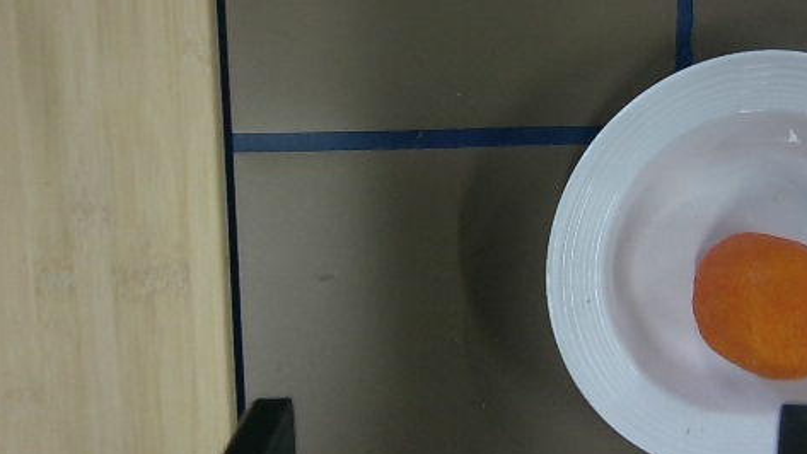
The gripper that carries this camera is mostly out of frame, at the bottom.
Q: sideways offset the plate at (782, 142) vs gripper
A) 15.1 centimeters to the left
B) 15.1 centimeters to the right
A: B) 15.1 centimeters to the right
